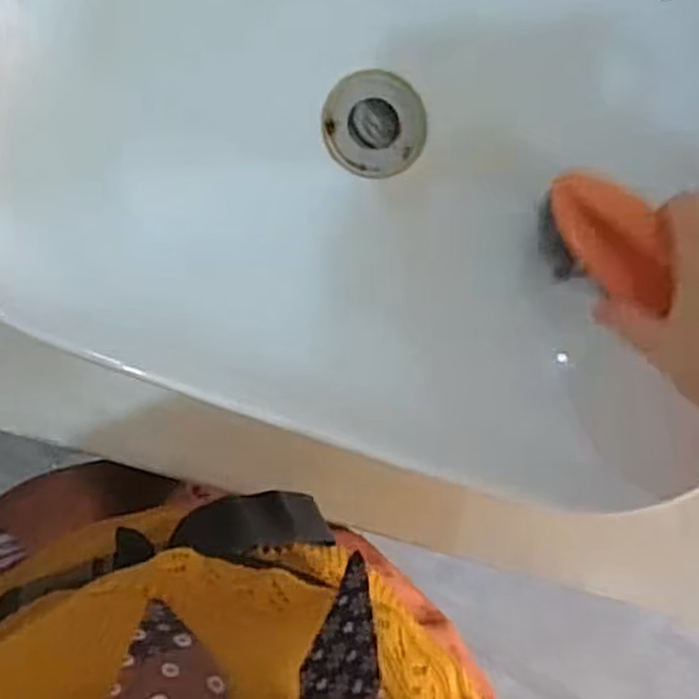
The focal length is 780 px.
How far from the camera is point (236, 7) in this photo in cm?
46.1

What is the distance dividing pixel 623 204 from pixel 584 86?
0.10 metres

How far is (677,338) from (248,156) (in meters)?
0.27

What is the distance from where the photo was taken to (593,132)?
50.2 centimetres

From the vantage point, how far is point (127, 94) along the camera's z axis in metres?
0.44

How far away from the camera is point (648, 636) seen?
1.35 meters

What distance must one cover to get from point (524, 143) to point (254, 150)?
0.569 feet

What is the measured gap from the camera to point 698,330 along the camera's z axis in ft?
1.26

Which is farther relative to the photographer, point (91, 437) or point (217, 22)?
point (91, 437)

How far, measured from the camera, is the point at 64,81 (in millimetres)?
417

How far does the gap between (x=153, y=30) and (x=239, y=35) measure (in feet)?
0.18

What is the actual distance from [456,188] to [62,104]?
25.1 cm

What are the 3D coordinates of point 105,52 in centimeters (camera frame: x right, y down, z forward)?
(-14.0, -16.9, 42.8)

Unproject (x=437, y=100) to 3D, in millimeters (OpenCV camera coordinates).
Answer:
(54, -163, 507)

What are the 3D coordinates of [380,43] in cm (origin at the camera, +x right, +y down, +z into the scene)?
(1.7, -19.5, 49.3)

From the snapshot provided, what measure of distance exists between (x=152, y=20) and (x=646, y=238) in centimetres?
30.2

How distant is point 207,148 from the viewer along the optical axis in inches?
18.89

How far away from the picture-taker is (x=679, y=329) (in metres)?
0.40

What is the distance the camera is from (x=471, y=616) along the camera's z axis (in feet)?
4.79
